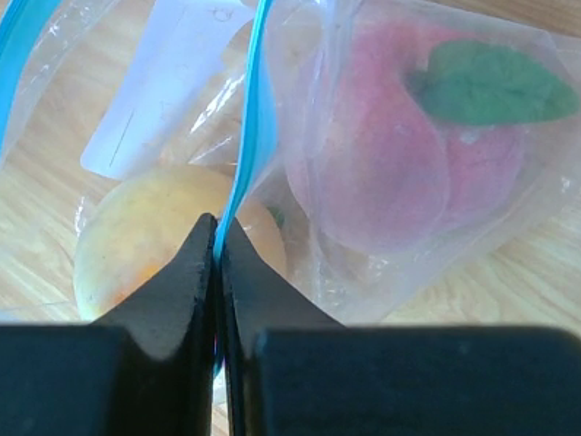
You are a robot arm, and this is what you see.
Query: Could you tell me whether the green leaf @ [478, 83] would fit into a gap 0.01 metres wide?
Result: no
